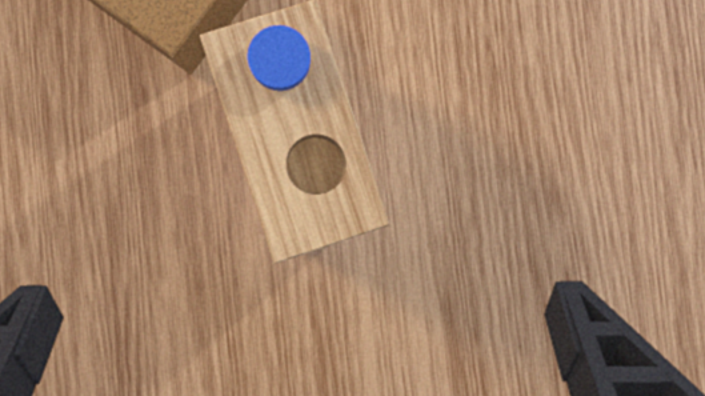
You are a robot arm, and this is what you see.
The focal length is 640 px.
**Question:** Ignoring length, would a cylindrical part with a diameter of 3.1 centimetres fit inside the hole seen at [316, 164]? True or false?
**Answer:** False

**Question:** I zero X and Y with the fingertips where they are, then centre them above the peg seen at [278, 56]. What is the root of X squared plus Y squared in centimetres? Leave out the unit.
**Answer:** 6.0

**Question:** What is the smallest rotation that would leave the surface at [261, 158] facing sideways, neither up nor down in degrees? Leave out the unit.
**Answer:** 90

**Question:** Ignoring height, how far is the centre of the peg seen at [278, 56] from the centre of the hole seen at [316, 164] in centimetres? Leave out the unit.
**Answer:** 3.1

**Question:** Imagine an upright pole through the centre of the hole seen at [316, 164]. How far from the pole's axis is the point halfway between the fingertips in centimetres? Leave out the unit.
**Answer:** 3.1

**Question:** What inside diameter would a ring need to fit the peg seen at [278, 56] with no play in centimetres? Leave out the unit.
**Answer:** 1.7

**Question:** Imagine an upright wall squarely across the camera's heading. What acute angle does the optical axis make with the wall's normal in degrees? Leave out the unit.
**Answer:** 86

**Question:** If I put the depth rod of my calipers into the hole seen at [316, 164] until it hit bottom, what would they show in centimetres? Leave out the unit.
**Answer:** 1.5

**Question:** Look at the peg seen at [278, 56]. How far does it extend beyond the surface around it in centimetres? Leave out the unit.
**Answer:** 0.7

